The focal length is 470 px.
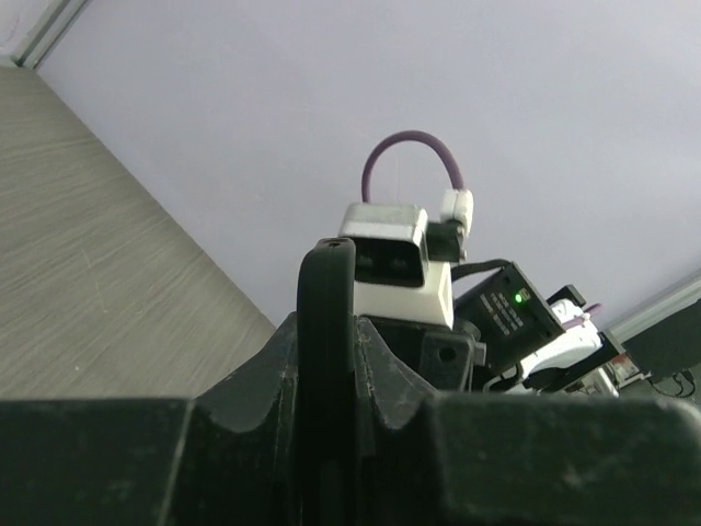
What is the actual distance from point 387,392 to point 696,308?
1.089 m

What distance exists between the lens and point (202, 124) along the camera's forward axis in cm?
79.2

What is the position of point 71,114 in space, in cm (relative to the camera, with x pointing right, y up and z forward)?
(-46.5, 24.8, 76.8)

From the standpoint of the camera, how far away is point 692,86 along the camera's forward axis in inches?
28.78

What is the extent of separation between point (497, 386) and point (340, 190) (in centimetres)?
51.3

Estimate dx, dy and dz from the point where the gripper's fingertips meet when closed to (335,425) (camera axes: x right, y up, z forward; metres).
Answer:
(0.005, -0.013, -0.056)

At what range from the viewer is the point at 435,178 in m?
0.799

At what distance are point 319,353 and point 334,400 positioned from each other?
10mm

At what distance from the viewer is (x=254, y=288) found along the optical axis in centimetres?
88.5

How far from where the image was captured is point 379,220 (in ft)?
0.754

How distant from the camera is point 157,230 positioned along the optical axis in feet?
2.499

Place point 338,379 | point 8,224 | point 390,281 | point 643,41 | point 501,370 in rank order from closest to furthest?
point 338,379, point 390,281, point 501,370, point 8,224, point 643,41

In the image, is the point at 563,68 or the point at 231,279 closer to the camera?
the point at 563,68

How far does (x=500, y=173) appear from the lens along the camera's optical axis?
31.18 inches

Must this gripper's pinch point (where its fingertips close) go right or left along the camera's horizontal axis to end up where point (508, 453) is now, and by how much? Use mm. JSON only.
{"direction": "right", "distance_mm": 19}

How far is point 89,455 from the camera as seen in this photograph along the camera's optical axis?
31 millimetres

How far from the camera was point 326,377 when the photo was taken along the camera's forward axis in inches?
3.80

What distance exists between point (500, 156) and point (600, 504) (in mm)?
809

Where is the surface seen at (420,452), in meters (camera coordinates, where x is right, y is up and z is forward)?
(0.005, -0.014, 0.035)

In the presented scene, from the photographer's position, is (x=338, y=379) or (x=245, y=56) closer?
(x=338, y=379)

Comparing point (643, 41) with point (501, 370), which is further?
point (643, 41)

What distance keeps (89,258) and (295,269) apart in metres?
0.360

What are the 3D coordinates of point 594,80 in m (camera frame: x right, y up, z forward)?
(0.375, 0.281, 0.736)

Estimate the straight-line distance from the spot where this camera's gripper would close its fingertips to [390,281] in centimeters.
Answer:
9.5

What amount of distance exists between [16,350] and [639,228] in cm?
90.2

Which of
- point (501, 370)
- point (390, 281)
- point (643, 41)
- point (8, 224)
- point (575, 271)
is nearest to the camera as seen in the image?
point (390, 281)

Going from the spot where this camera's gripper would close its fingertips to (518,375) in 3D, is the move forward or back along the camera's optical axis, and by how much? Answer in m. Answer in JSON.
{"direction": "forward", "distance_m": 0.234}
